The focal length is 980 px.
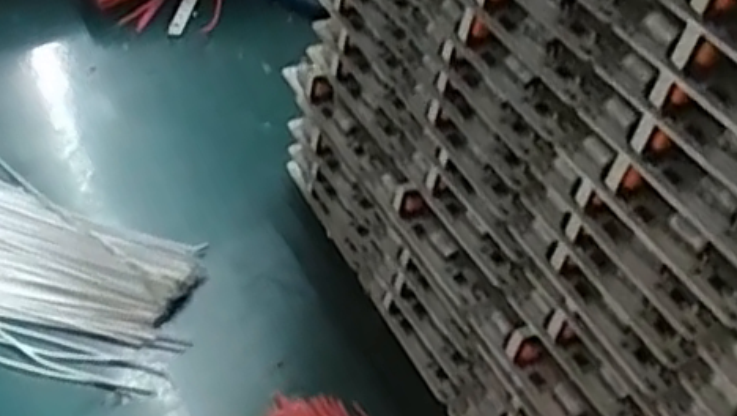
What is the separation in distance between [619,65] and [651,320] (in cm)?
7.2

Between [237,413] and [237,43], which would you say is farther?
[237,43]

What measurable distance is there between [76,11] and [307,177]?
178mm

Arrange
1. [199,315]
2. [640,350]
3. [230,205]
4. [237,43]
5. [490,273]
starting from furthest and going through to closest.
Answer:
[237,43] → [230,205] → [199,315] → [490,273] → [640,350]

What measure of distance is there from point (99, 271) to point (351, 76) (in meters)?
0.13

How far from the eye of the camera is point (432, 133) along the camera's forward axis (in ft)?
1.17

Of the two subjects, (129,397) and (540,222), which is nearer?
(540,222)

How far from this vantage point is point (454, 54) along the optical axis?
12.76 inches

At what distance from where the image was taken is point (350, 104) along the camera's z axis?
0.40 m

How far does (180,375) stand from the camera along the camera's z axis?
1.224 feet

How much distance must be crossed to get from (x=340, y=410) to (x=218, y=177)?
14.3 cm

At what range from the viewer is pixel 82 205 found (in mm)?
428

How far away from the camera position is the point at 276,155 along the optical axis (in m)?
0.47

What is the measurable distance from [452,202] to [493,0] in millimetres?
86

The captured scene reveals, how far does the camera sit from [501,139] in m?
0.32

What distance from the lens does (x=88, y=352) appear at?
0.37 m

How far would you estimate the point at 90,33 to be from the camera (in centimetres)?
52.1

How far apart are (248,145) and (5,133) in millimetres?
119

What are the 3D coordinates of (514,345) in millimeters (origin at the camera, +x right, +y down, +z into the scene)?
(49, 46, 331)

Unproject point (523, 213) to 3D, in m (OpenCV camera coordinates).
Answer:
(0.050, 0.002, 0.320)

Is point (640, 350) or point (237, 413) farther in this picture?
point (237, 413)

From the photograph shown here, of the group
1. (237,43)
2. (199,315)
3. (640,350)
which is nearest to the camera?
(640,350)

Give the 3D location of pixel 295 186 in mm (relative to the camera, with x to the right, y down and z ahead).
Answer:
(-35, -10, 461)
